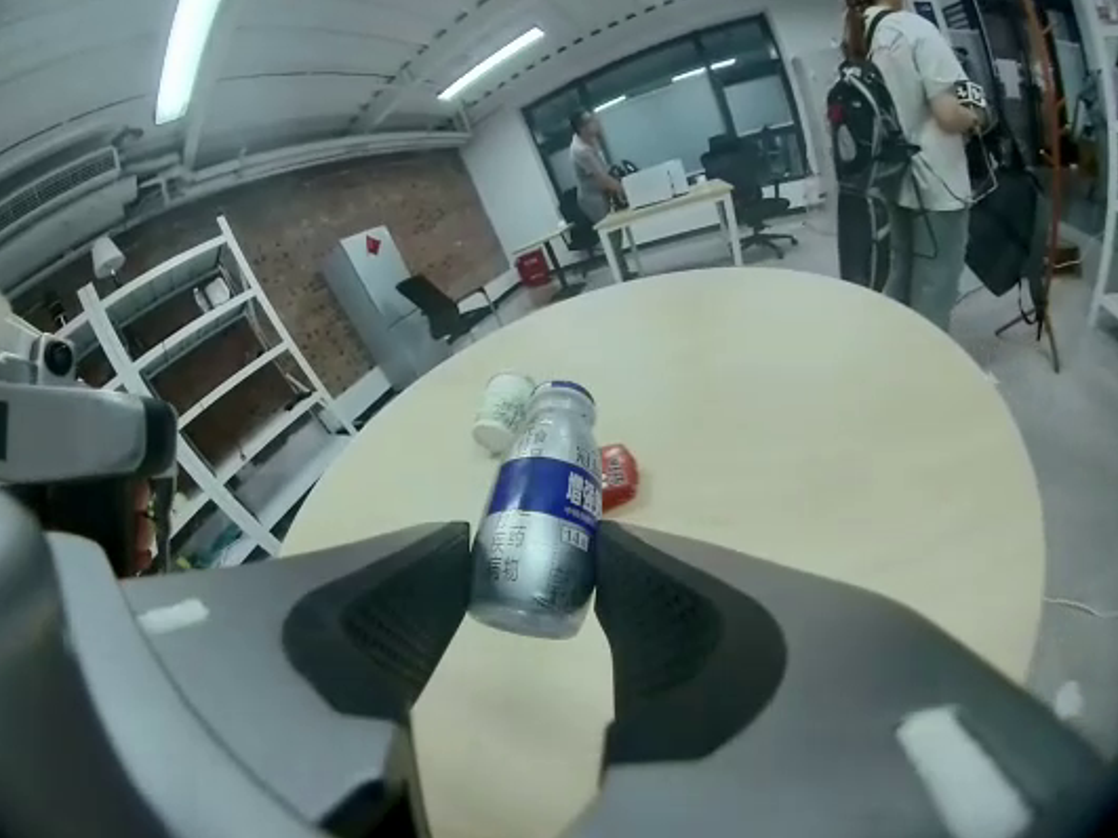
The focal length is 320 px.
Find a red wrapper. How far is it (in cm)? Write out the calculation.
Position in the image: (615, 472)
Opposite edges: (619, 444), (621, 503)
Size in pixels = sqrt((621 - 619)**2 + (503 - 444)**2) = 59 px
True size ~ 5.4 cm
Depth = focal length * true size / size in pixels = 320 * 5.4 / 59 = 29.3 cm
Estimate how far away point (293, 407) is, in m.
2.01
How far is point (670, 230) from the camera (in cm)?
405.5
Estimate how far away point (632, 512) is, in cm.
25.9
